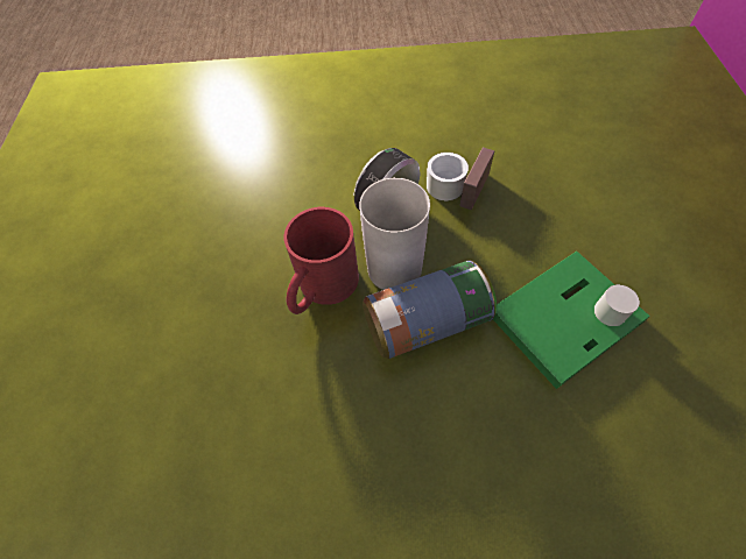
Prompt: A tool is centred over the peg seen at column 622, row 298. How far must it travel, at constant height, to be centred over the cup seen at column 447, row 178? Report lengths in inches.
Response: 9.7

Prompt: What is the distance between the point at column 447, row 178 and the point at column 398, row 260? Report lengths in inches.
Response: 7.3

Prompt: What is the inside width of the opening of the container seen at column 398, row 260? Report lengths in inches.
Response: 2.5

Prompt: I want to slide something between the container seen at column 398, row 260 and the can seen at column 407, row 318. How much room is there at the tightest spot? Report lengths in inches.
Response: 0.5

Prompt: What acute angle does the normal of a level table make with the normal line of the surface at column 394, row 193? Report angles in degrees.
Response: 90

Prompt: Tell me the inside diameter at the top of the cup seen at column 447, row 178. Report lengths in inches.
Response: 1.6

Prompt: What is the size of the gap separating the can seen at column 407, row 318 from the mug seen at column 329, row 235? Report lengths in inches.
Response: 1.2

